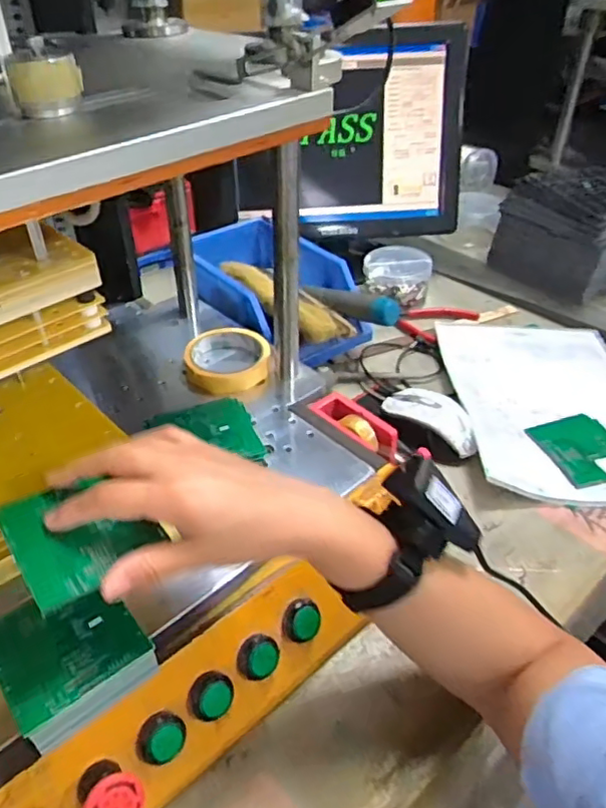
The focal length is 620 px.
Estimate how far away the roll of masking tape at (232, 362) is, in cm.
65.5
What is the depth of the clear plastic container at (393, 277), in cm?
90.7
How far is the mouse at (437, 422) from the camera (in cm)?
67.4
